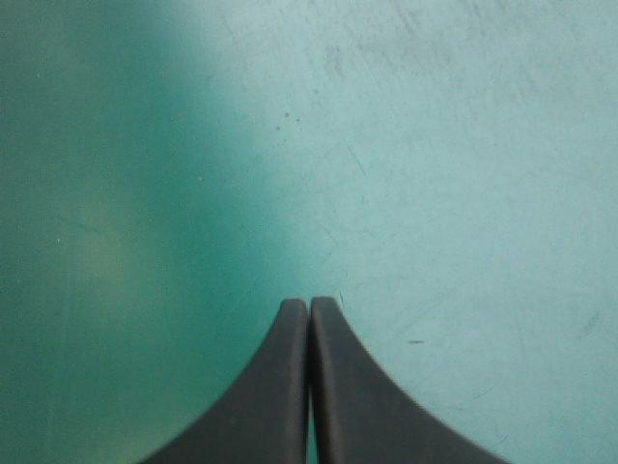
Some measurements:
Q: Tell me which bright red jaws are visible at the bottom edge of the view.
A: The jaws at the bottom edge are dark grey or black, not bright red.
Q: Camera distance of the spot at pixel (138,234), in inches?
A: around 13.3 inches
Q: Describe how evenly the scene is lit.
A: The lighting is uneven, with the right side looking paler and brighter than the deeper green area on the left.
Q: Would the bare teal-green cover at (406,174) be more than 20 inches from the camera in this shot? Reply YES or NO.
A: NO
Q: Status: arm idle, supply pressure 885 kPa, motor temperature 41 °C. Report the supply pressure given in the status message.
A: The supply pressure is 885 kPa.
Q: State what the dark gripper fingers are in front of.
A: The dark gripper fingers are in front of a scuffed teal-green surface.
